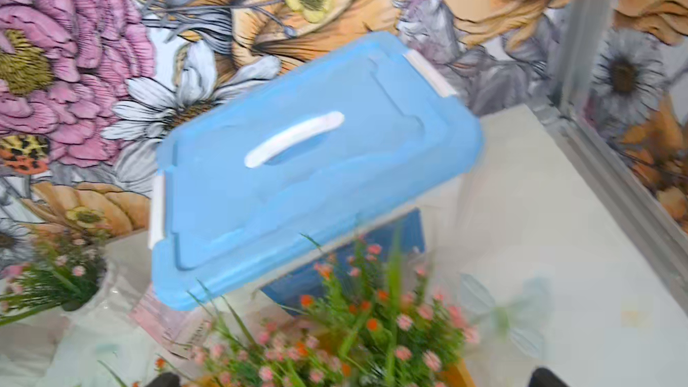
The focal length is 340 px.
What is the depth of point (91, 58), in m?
0.442
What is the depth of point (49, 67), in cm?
44.1
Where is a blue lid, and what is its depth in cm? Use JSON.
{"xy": [336, 142], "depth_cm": 33.5}
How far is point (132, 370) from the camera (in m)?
0.457
